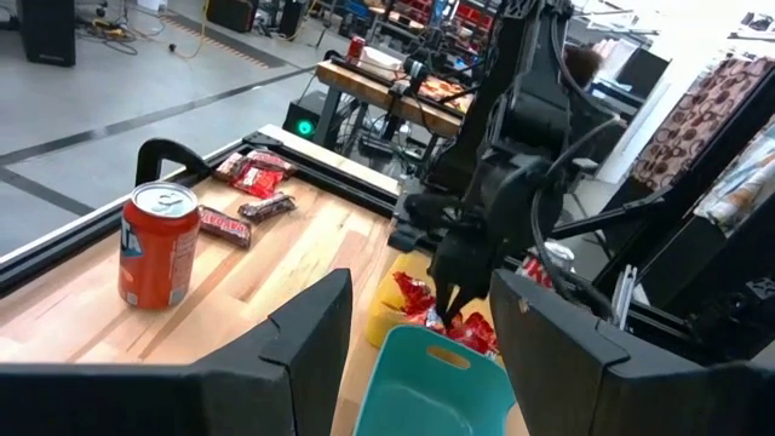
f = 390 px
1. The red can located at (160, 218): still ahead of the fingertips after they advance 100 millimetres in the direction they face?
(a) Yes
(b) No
a
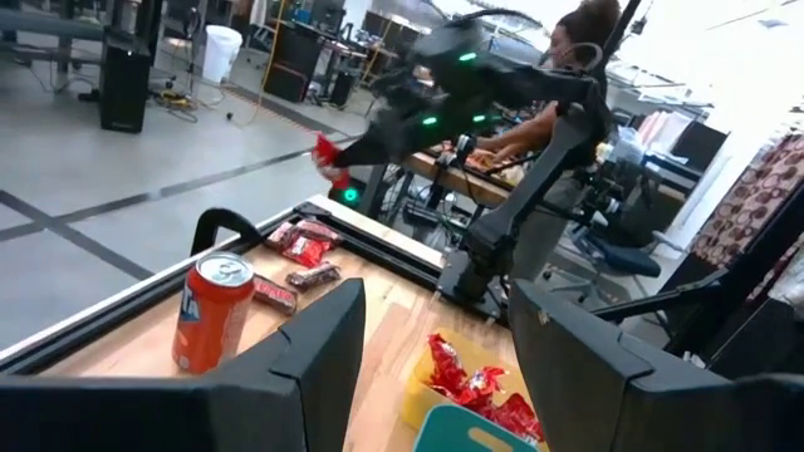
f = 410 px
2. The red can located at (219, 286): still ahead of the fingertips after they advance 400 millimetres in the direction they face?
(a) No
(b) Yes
a
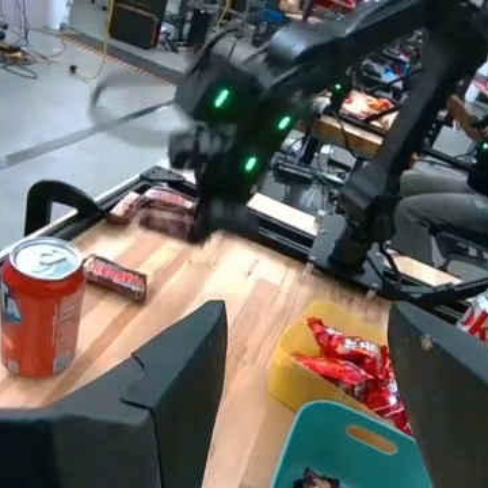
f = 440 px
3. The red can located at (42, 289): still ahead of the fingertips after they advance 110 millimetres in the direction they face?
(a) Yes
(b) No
a
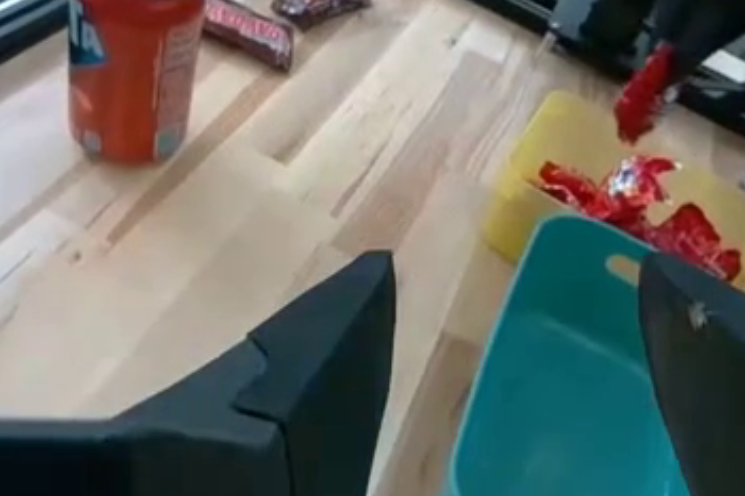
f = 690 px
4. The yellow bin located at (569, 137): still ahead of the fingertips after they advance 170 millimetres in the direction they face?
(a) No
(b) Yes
b
